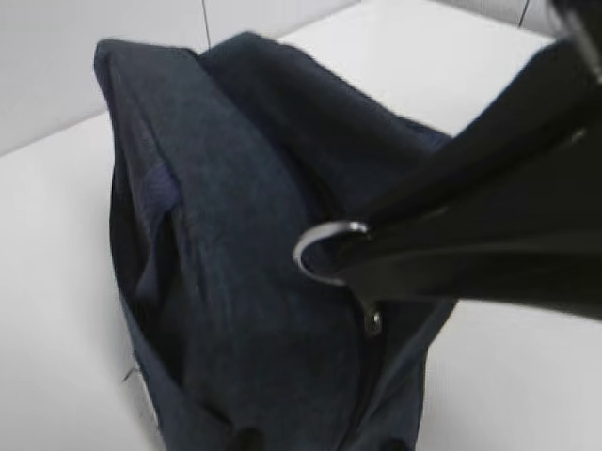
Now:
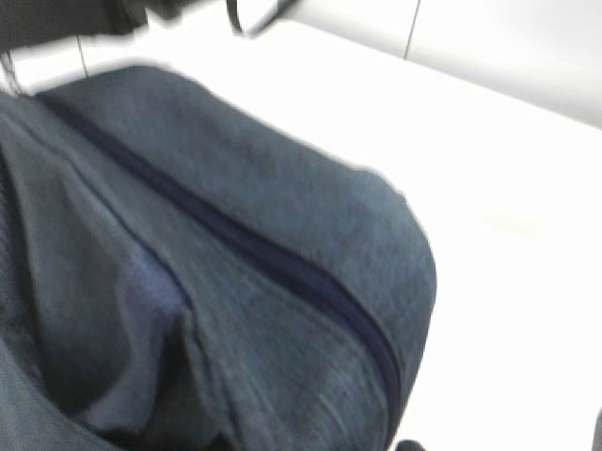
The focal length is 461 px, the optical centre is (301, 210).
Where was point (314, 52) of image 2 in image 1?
[432, 21]
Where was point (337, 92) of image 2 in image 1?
[453, 63]
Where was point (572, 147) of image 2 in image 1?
out of view
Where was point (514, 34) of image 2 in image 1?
out of view
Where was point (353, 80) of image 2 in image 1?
[471, 51]
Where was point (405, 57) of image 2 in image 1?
[530, 27]
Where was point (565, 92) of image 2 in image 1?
out of view
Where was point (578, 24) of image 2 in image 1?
out of view
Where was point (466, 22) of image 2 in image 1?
out of view
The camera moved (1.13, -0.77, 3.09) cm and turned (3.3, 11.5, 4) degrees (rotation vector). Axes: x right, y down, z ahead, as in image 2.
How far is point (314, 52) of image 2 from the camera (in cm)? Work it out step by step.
Match in image 1: (432, 21)
Lens distortion: small
Corrected for the turn = (432, 21) rotated by (-3.3, -11.5, -4) degrees = (323, 52)
Shift in x = 323 - 314 = 9 px, too small to triangulate
Depth by eye ≈ 66.0 cm
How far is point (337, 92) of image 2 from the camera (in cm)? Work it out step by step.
Match in image 1: (453, 63)
Lens distortion: small
Corrected for the turn = (453, 63) rotated by (-3.3, -11.5, -4) degrees = (345, 91)
Shift in x = 345 - 337 = 8 px, too small to triangulate
Depth by eye ≈ 58.9 cm
